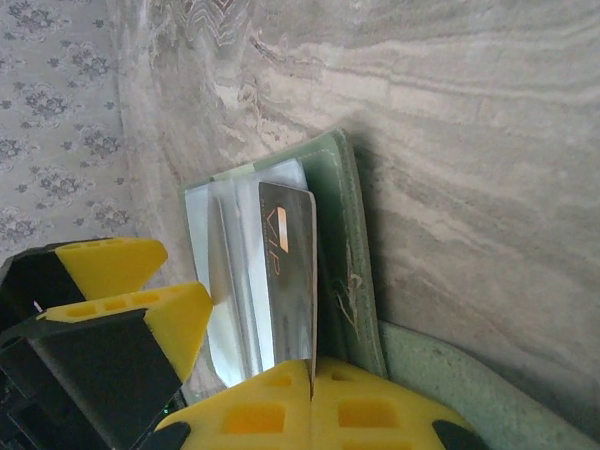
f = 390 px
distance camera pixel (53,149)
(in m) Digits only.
0.577
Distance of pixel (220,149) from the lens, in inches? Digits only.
6.7
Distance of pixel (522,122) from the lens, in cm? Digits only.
5.1
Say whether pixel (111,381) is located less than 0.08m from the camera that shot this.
no
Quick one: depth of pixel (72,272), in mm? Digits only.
238
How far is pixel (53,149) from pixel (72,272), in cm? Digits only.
42.9
